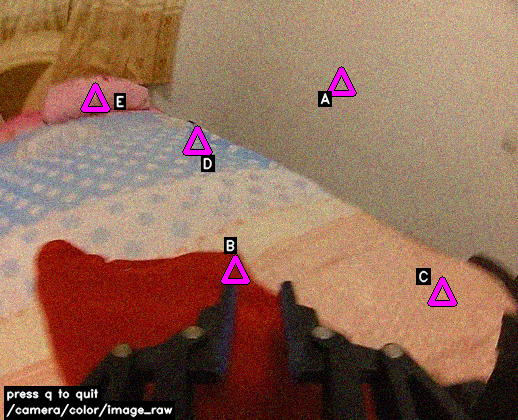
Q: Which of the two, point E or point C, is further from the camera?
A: point E
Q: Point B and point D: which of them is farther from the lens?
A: point D
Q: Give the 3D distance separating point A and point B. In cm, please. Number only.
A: 123.1
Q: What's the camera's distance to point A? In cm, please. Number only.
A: 109.0
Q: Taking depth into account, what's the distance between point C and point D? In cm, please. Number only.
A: 72.3
